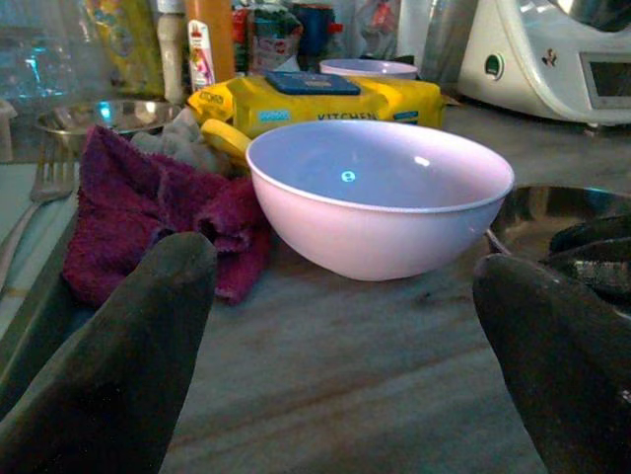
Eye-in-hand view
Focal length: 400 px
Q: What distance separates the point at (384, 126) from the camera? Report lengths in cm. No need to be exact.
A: approximately 28 centimeters
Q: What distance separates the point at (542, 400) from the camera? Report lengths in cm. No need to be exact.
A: approximately 7 centimeters
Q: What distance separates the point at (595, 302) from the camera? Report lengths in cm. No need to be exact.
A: approximately 7 centimeters
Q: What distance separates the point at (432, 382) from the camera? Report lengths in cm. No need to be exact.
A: approximately 16 centimeters
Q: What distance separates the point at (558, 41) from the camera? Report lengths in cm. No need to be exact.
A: approximately 52 centimeters
